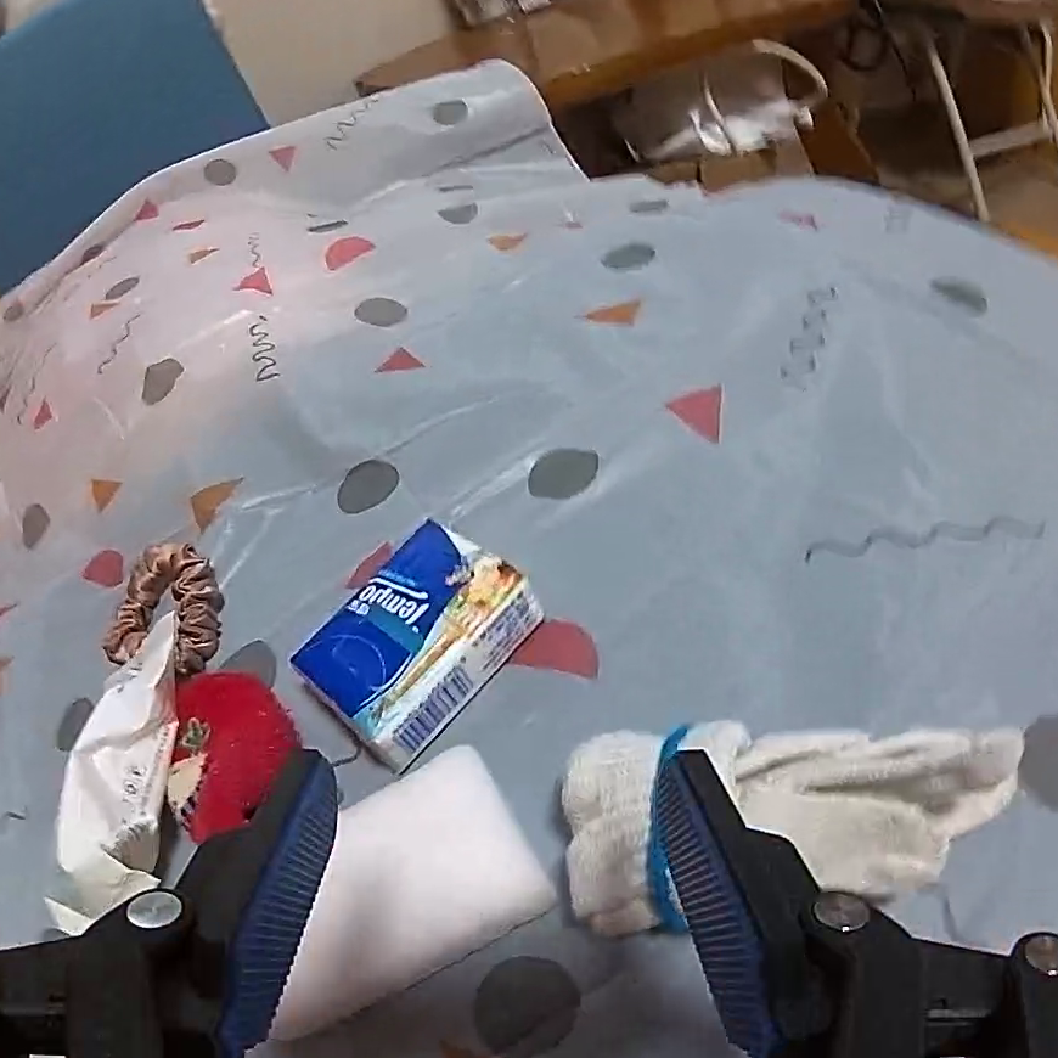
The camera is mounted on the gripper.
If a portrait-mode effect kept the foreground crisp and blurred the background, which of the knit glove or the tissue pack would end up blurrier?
the tissue pack
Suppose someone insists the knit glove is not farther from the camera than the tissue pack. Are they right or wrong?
right
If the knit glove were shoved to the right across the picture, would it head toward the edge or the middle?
the edge
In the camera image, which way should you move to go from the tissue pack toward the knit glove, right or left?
right
